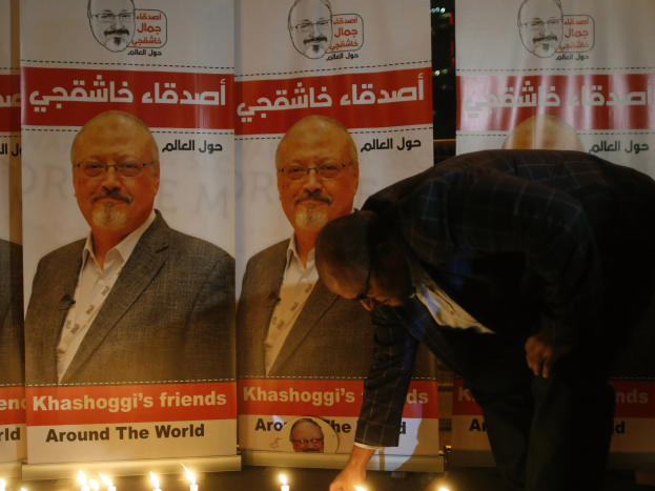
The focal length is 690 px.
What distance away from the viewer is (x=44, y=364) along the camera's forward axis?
402 centimetres

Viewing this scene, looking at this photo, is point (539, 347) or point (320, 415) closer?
point (539, 347)

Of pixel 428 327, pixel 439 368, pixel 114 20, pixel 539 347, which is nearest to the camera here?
pixel 539 347

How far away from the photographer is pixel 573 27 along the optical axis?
446 centimetres

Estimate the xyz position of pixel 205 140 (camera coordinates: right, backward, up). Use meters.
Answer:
(-0.77, -4.31, 0.66)

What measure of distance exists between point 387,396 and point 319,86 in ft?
7.19

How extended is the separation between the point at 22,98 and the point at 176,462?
241 centimetres

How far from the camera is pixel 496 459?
10.2 feet

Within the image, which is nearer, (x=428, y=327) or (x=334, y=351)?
(x=428, y=327)

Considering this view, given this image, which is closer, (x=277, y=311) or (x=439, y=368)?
(x=277, y=311)

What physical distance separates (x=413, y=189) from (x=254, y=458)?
253 cm

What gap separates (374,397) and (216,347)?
151 centimetres

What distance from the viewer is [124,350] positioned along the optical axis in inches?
162

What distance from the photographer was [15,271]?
4188 millimetres

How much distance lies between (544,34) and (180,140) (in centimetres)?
234

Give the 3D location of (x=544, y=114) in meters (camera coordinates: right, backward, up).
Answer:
(1.33, -4.45, 0.81)

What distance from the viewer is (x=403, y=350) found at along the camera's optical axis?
3.04 m

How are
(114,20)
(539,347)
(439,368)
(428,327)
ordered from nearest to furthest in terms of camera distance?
(539,347), (428,327), (114,20), (439,368)

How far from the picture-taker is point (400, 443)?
4261 mm

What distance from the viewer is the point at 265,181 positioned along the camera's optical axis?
174 inches

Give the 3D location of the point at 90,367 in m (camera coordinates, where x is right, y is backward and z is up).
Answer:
(-1.45, -4.07, -0.75)

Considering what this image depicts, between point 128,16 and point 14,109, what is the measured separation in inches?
36.6

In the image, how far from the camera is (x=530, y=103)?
4.46 meters
